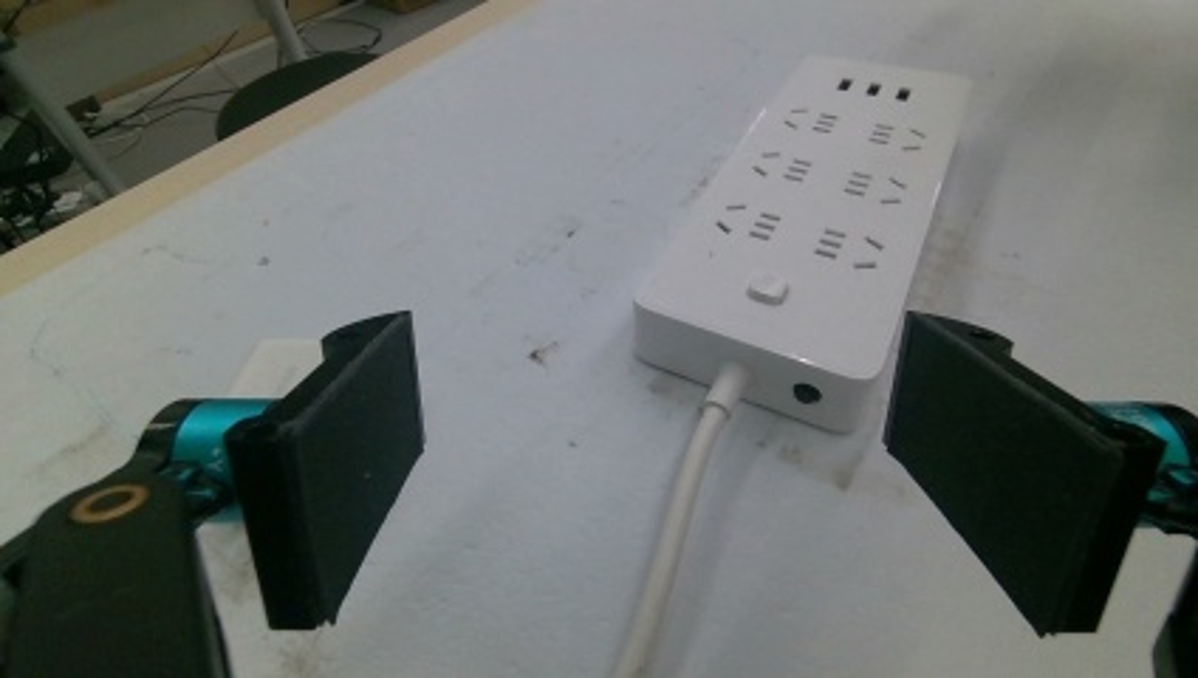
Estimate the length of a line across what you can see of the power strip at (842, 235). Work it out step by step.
Physical size ≈ 8.5 cm
Opposite edges: (708, 191), (917, 261)
Size in pixels = √((917 − 708)² + (261 − 191)²) = 220 px
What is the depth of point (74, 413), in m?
0.240
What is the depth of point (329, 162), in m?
0.354
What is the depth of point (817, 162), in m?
0.266
